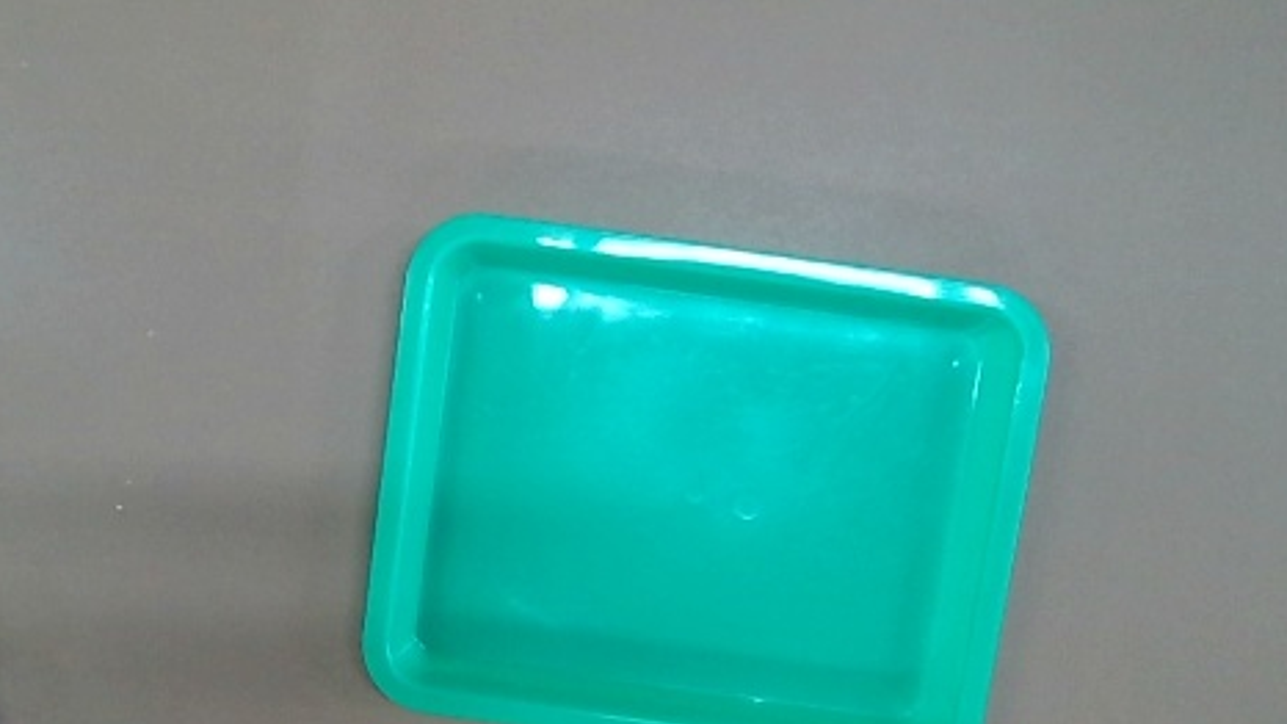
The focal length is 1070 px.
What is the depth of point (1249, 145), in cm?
55.4
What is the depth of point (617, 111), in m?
0.561
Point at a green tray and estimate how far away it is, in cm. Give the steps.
Location: (700, 496)
Opposite edges: (387, 453), (1014, 541)
Size in pixels = √((1014 - 387)² + (541 - 453)²) = 633 px
True size ≈ 32.7 cm
Distance from the camera = focal length × true size / size in pixels = 1070 × 32.7 / 633 = 55.3 cm
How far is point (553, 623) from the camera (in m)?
0.592
